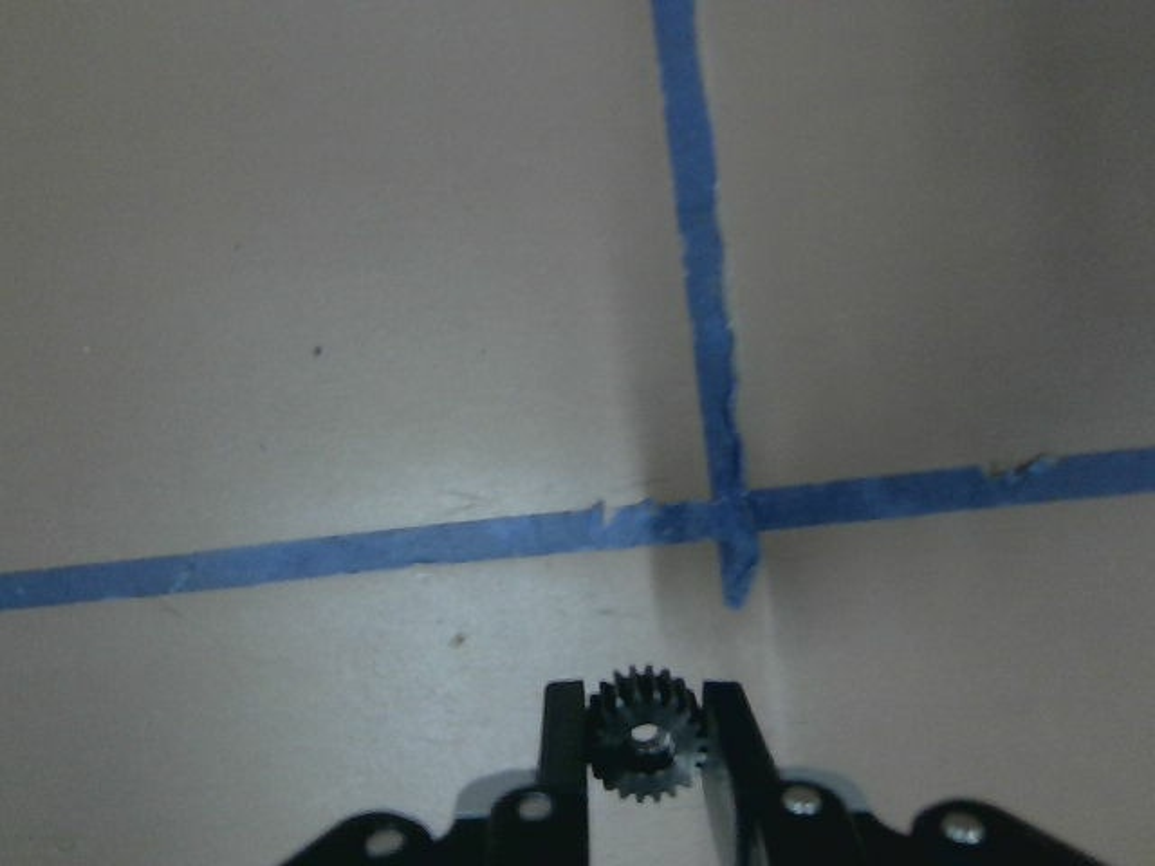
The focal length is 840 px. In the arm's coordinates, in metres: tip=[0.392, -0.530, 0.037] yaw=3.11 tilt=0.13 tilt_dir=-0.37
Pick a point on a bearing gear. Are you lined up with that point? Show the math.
Bearing gear: pixel (646, 722)
Where the gripper would land: (643, 737)
Error right in the image ~ 0.002 m
Error up in the image ~ 0.008 m
Image right, in the arm's axes = (cos(yaw), sin(yaw)) = (cos(3.11), sin(3.11)) = (-1.000, 0.032)
Image up, in the arm's axes = (-sin(yaw), cos(yaw)) = (-0.032, -1.000)
Move = error right * image right + error up * image up = 0.002 * (-1.000, 0.032) + 0.008 * (-0.032, -1.000) = (-0.002, -0.008) m
Goal = tip + move = (0.392, -0.530) + (-0.002, -0.008) = (0.390, -0.538) m
Length of the move = sqrt((-0.002)**2 + (-0.008)**2) = 0.008 m
Lined up (within 0.02 m)? 0.008 < 0.02, so yes
